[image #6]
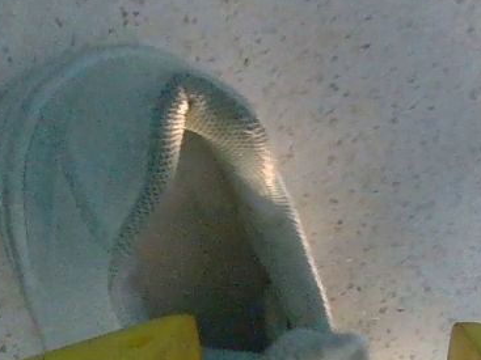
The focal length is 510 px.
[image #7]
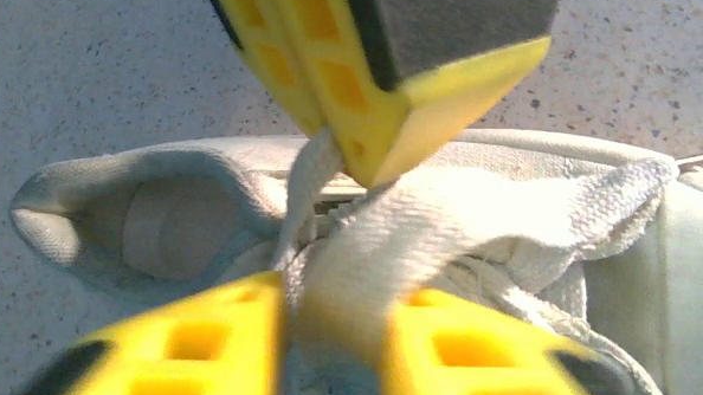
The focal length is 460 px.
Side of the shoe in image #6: left.
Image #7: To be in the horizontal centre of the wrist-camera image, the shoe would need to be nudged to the left.
